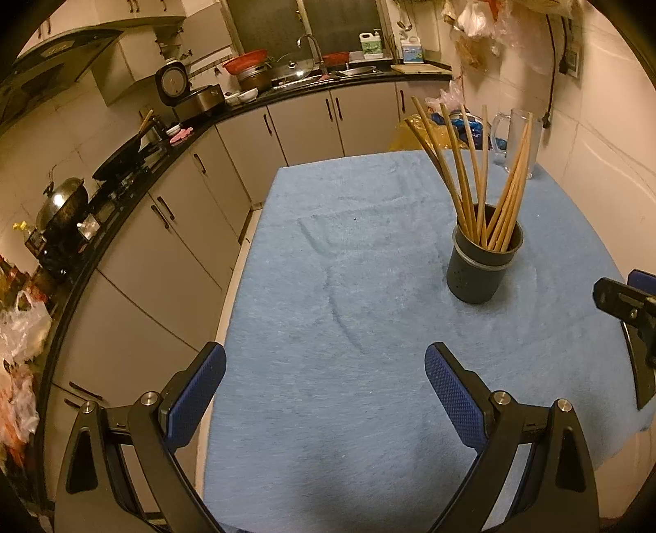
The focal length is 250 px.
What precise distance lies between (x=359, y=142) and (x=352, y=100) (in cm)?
27.3

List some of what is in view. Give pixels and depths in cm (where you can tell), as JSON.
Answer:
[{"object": "blue cloth", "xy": [349, 287], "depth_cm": 33.9}, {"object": "dark cup", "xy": [482, 267], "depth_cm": 22.9}, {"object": "clear mug", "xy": [515, 140]}]

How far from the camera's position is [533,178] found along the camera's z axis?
16.25 inches

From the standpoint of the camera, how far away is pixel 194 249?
1081mm

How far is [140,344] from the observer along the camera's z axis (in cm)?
68.9

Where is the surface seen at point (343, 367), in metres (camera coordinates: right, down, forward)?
(0.020, 0.107, 0.273)

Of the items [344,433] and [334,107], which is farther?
[334,107]

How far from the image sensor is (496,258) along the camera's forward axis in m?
0.214

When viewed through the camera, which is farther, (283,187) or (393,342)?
(283,187)

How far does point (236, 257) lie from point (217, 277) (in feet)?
0.871

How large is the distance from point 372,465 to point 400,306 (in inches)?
7.58

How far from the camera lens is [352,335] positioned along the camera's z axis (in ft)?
0.969

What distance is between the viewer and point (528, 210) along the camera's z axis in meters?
0.357

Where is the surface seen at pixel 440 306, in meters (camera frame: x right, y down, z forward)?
(0.144, 0.041, 0.292)

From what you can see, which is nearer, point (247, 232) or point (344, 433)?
point (344, 433)

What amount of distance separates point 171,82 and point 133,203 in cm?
102.3

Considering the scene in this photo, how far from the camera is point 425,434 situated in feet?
0.673

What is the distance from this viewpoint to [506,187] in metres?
0.223
